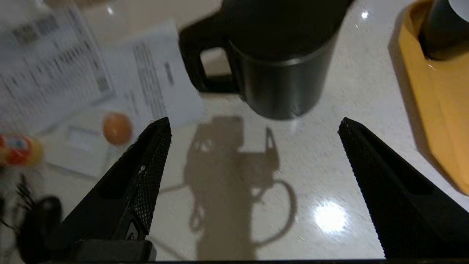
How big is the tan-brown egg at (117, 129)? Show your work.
Physical span ~ 5.6 cm
Opposite edges: (117, 112), (117, 144)
Span in pixels = 144 - 112 = 32 px
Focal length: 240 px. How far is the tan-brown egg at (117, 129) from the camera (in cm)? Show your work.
Distance = focal length * physical span / span in pixels = 240 * 5.6 / 32 = 42.0 cm
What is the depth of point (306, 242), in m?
0.35
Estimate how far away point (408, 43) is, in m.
0.34
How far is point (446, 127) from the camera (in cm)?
32.0
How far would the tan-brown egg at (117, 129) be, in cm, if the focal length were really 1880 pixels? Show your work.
Distance = focal length * physical span / span in pixels = 1880 * 5.6 / 32 = 329.0 cm
